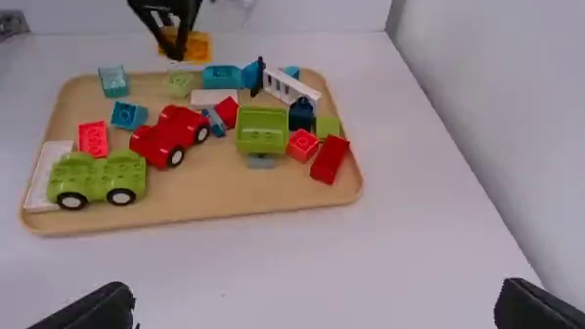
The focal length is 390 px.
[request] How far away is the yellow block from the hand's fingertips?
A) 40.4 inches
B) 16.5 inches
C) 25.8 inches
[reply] B
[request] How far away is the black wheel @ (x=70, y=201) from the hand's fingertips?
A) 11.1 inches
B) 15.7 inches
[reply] B
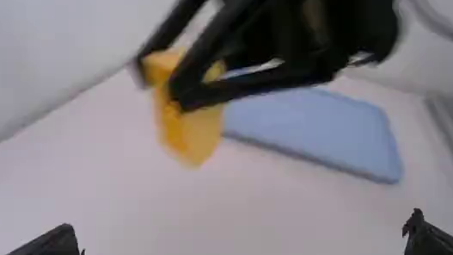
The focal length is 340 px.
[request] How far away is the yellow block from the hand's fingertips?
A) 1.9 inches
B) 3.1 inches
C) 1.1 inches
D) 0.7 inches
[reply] B
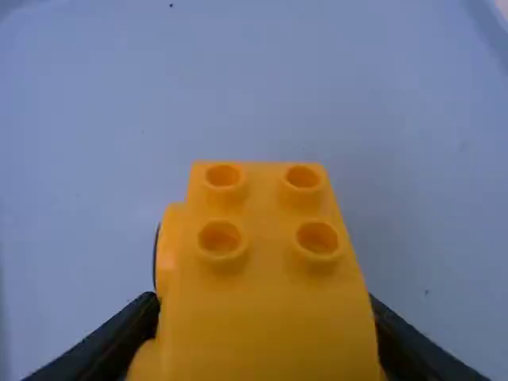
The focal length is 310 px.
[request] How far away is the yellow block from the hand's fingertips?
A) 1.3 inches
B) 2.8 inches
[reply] A
